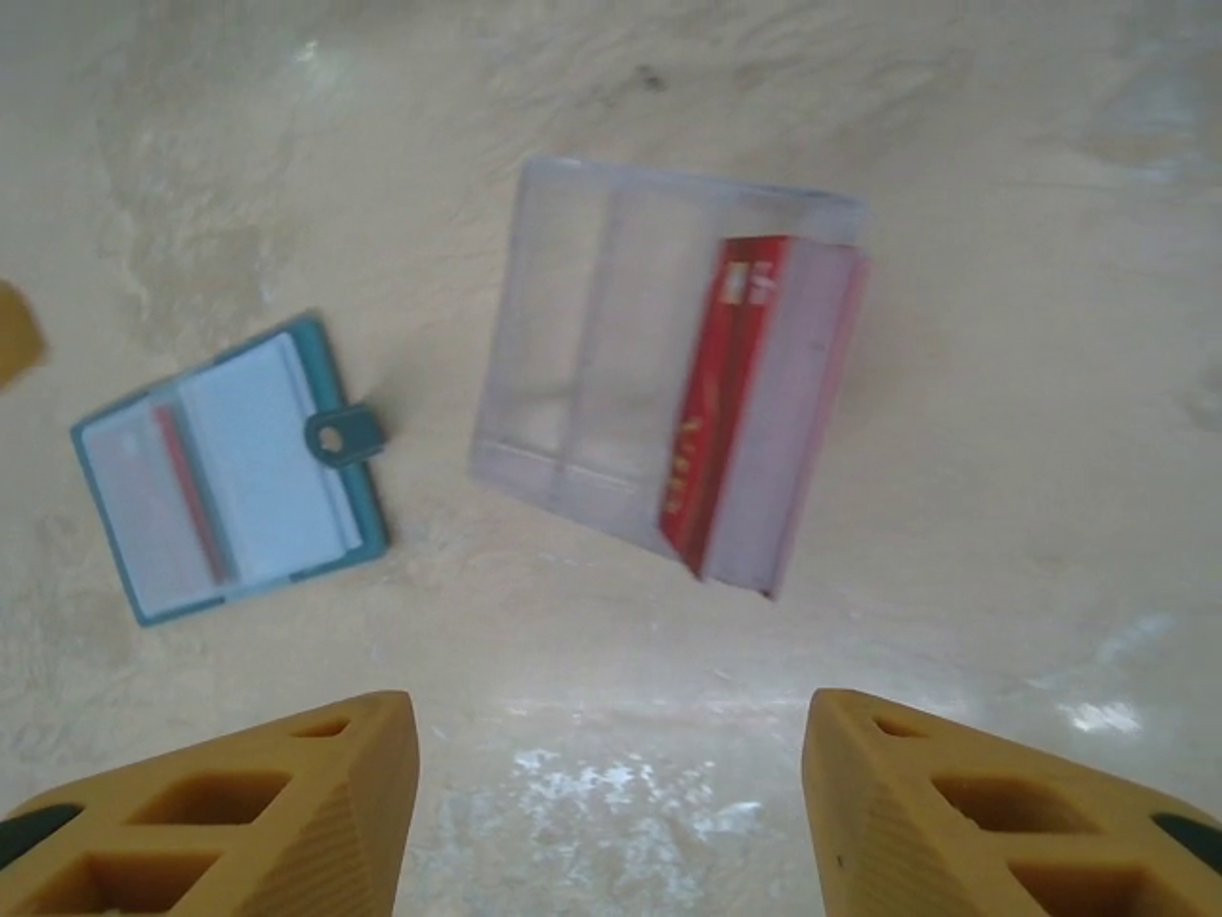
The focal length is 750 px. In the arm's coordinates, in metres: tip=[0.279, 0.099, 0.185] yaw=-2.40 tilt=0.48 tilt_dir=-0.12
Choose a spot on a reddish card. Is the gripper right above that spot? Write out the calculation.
Reddish card: pixel (188, 493)
Where the gripper would land: (740, 552)
Error right in the picture ≈ -0.266 m
Error up in the picture ≈ -0.011 m (as if seen from straight overhead; perspective puts the point's pixel above the landing spot)
Picture right, in the arm's axes = (cos(yaw), sin(yaw)) = (cos(-2.40), sin(-2.40)) = (-0.737, -0.675)
Picture up, in the arm's axes = (-sin(yaw), cos(yaw)) = (0.675, -0.737)
Move = error right × picture right + error up × picture up = -0.266 × (-0.737, -0.675) + (-0.011) × (0.675, -0.737) = (0.189, 0.188) m
Target = tip + move = (0.279, 0.099) + (0.189, 0.188) = (0.468, 0.287) m
Distance to move = √(0.189² + 0.188²) = 0.267 m
Lined up (within 0.02 m)? 0.267 ≥ 0.02, so no
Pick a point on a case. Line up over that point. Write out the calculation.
Case: pixel (611, 344)
Where the gripper would land: (740, 552)
Error right in the picture ≈ -0.060 m
Error up in the picture ≈ 0.054 m
Picture right, in the arm's axes = (cos(yaw), sin(yaw)) = (cos(-2.40), sin(-2.40)) = (-0.737, -0.675)
Picture up, in the arm's axes = (-sin(yaw), cos(yaw)) = (0.675, -0.737)
Move = error right × picture right + error up × picture up = -0.060 × (-0.737, -0.675) + 0.054 × (0.675, -0.737) = (0.081, 0.001) m
Target = tip + move = (0.279, 0.099) + (0.081, 0.001) = (0.360, 0.100) m
Distance to move = √(0.081² + 0.001²) = 0.081 m
Already lined up (within 0.02 m)? 0.081 ≥ 0.02, so no
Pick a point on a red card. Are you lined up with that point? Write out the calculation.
Red card: pixel (722, 402)
Where the gripper would land: (740, 552)
Error right in the picture ≈ -0.007 m
Error up in the picture ≈ 0.036 m
Picture right, in the arm's axes = (cos(yaw), sin(yaw)) = (cos(-2.40), sin(-2.40)) = (-0.737, -0.675)
Picture up, in the arm's axes = (-sin(yaw), cos(yaw)) = (0.675, -0.737)
Move = error right × picture right + error up × picture up = -0.007 × (-0.737, -0.675) + 0.036 × (0.675, -0.737) = (0.029, -0.022) m
Target = tip + move = (0.279, 0.099) + (0.029, -0.022) = (0.308, 0.077) m
Distance to move = √(0.029² + (-0.022)²) = 0.036 m
Lined up (within 0.02 m)? 0.036 ≥ 0.02, so no
